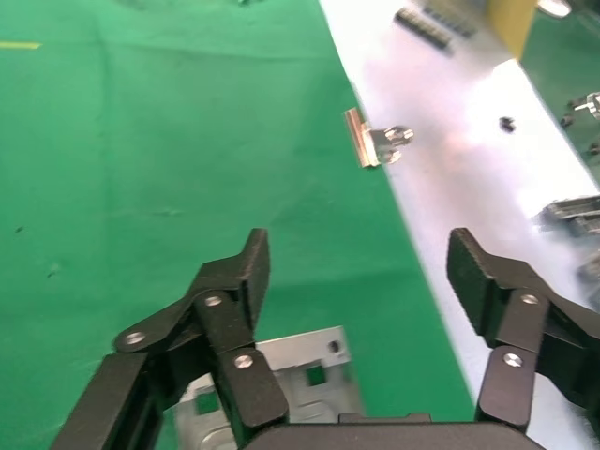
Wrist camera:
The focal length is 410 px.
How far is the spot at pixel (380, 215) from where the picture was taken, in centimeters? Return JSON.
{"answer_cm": 35.4}
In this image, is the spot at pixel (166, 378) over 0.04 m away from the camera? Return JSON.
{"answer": true}
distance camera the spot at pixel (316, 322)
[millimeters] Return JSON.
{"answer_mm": 294}
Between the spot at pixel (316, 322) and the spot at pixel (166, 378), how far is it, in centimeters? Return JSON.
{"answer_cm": 20.0}
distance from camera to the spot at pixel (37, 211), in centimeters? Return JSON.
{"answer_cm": 29.7}
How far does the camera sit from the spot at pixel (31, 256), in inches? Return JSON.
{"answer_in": 11.0}
